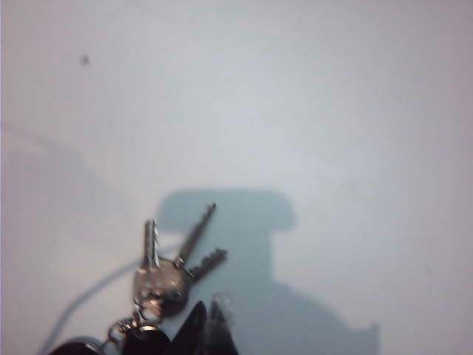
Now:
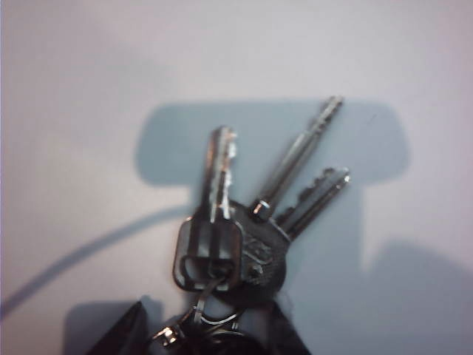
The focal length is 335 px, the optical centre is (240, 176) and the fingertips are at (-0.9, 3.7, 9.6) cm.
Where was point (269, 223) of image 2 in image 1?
[184, 270]
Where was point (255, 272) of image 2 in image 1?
[177, 294]
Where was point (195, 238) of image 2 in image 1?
[143, 279]
